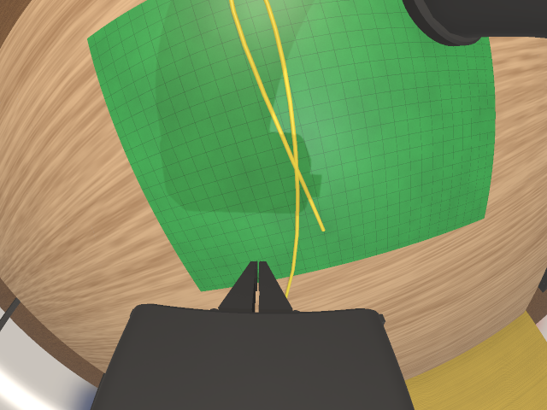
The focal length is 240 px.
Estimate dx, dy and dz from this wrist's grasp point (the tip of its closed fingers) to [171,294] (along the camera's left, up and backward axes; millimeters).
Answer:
(121, -74, -127)

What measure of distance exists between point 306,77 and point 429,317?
407 millimetres

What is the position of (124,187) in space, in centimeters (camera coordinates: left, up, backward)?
(14.7, 1.7, -20.9)

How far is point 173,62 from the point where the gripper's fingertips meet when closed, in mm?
167

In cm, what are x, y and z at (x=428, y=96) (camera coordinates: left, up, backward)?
(-13.6, 9.5, -16.9)

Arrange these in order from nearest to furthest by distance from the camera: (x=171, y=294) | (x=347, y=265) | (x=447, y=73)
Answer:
(x=447, y=73)
(x=347, y=265)
(x=171, y=294)

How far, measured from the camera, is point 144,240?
23.9cm

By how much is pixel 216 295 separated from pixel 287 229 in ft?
0.427

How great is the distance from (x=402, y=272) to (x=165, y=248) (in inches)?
11.11

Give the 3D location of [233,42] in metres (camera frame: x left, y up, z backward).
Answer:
(0.030, 0.122, -0.153)

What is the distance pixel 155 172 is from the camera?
20.2 cm

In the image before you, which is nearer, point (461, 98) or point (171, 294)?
point (461, 98)

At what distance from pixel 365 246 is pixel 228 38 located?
0.233 m

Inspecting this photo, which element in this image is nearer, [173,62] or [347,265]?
[173,62]

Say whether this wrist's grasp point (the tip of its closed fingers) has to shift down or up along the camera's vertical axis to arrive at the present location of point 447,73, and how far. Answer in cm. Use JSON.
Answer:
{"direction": "up", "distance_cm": 15.8}

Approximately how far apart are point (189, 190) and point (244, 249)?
0.081 metres

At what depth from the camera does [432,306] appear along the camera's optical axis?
31.0 cm

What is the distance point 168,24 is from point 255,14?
0.226 ft

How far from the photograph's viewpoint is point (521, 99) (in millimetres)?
157

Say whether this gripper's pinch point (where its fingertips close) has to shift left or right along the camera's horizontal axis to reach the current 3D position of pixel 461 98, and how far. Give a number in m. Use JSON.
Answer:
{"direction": "right", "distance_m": 0.187}

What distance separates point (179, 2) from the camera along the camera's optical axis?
133 mm

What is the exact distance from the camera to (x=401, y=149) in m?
0.193

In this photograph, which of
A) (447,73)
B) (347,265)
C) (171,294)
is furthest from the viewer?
(171,294)

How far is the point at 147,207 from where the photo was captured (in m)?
0.220

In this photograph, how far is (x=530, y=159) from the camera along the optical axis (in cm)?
19.1

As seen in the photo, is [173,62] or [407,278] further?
[407,278]

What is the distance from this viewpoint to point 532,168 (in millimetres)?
197
